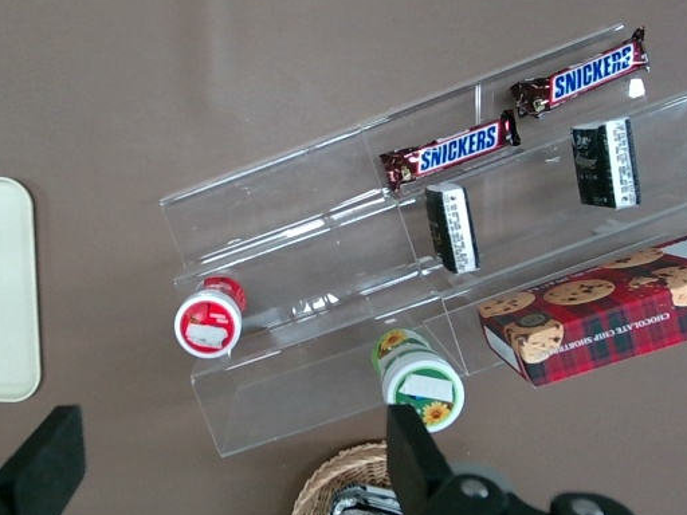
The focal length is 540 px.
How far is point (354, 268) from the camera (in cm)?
58.8
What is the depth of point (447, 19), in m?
0.55
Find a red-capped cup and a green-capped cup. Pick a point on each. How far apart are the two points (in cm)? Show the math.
Red-capped cup: pixel (208, 318), depth: about 42.6 cm
Green-capped cup: pixel (419, 386), depth: about 35.1 cm
Gap across the image: about 15.1 cm
Depth gap = 42.6 - 35.1 = 7.5 cm
Straight-line distance = sqrt(gap across the image^2 + depth gap^2) = sqrt(15.1^2 + 7.5^2) = 16.9 cm
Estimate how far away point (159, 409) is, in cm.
61.5
